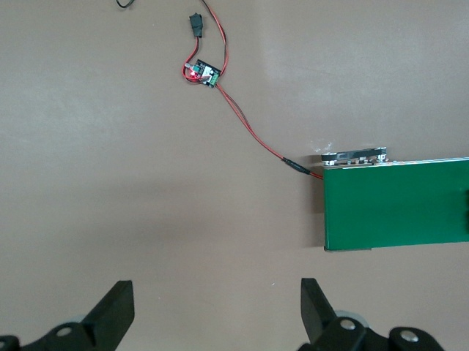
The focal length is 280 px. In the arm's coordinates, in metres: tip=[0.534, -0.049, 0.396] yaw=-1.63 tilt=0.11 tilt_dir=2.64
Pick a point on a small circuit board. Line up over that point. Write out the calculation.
Small circuit board: pixel (367, 156)
Where the gripper would land: (241, 171)
Error right in the picture ≈ 0.226 m
Error up in the picture ≈ 0.031 m
Picture right, in the arm's axes = (cos(yaw), sin(yaw)) = (cos(-1.63), sin(-1.63)) = (-0.059, -0.998)
Picture up, in the arm's axes = (-sin(yaw), cos(yaw)) = (0.998, -0.059)
Move = error right × picture right + error up × picture up = 0.226 × (-0.059, -0.998) + 0.031 × (0.998, -0.059) = (0.018, -0.227) m
New position = tip + move = (0.534, -0.049) + (0.018, -0.227) = (0.552, -0.276) m
Length of the move = √(0.018² + (-0.227)²) = 0.228 m
Lined up already (within 0.02 m)? 0.228 ≥ 0.02, so no
